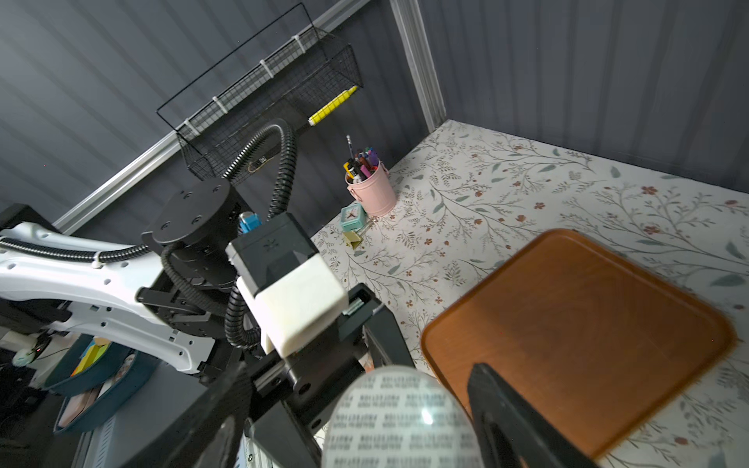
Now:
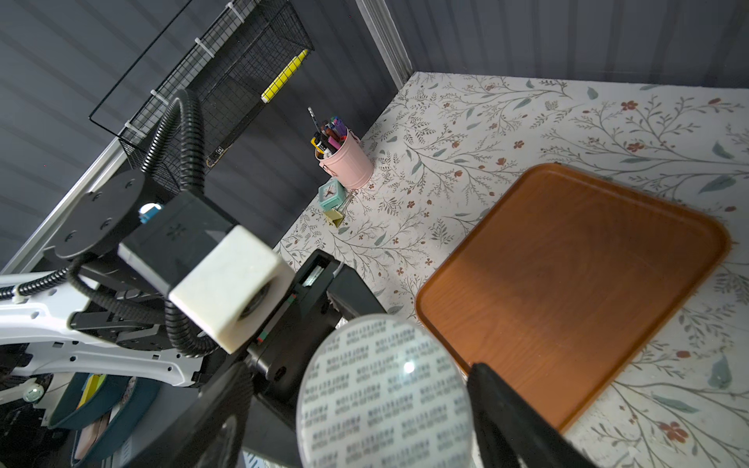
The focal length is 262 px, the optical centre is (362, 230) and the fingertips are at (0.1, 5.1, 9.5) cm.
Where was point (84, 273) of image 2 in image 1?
[171, 258]
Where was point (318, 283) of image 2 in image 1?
[357, 315]
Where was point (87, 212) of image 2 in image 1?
[179, 207]
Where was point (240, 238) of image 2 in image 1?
[318, 265]
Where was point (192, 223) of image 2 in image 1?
[284, 242]
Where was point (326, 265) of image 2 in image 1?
[367, 301]
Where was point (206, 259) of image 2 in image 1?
[290, 274]
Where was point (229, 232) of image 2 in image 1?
[311, 257]
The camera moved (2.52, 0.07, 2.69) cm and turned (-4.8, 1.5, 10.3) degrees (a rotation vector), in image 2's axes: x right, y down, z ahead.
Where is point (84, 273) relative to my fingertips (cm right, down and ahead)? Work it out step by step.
Match in image 1: (171, 258)
Lens distortion: small
Corrected for the turn = (171, 258) rotated by (4.8, -1.5, -10.3) degrees = (169, 271)
Shift in x = 169 - 84 = 85 px
Pixels from centre = 169 - 362 = -193 px
Depth = (focal length * move right - pixels from centre * move ahead) / shift = (262 * 2.52 - (-193) * 2.69) / 85 = (660.24 - (-519.17)) / 85 = 1179.41 / 85 = 13.9 cm
Right of the camera = (x - centre x) * depth / focal length = (84 - 362) * 13.9 / 262 = -14.7 cm
Down from the camera = (y - centre y) * depth / focal length = (273 - 230) * 13.9 / 262 = 2.3 cm
From the fingertips = (right, down, depth) - fingertips = (-14.7, 2.3, 13.9) - (0.1, 5.1, 9.5) = (-14.8, -2.8, 4.4) cm
Would the fingertips close on that exact spot? no
